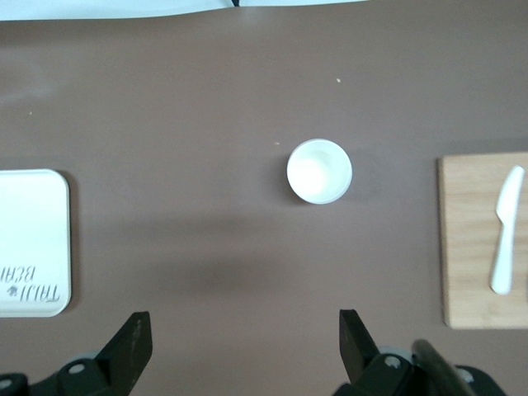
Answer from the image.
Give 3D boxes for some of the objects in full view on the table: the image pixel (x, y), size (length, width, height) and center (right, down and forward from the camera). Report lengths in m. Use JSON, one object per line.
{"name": "white cup", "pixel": [319, 171], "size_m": [0.082, 0.078, 0.060], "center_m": [0.072, -0.033, 0.431]}

